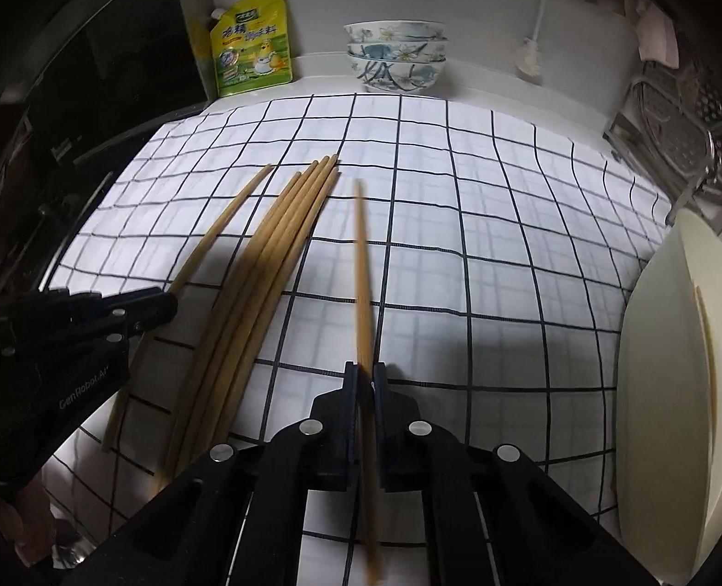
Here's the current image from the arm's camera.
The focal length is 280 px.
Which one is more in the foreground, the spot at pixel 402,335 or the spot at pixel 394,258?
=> Going with the spot at pixel 402,335.
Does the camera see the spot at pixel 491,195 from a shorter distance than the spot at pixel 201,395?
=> No.
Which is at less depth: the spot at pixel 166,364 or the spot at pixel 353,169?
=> the spot at pixel 166,364
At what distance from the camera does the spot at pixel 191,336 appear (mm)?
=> Approximately 137 millimeters.
